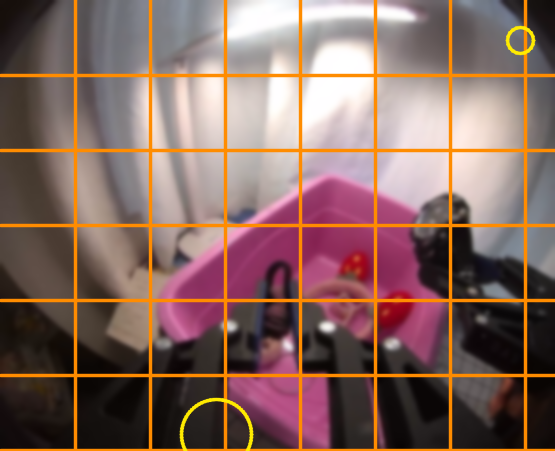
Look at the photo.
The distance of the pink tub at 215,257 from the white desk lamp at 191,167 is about 23.2 cm.
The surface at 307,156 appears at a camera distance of 33.6 cm.
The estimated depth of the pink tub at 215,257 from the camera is 21.7 cm.
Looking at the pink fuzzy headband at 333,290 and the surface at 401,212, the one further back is the pink fuzzy headband at 333,290.
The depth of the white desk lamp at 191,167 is 36.6 cm.
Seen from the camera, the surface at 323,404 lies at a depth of 24.1 cm.
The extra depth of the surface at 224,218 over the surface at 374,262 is 14.5 cm.
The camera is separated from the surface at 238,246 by 24.5 cm.
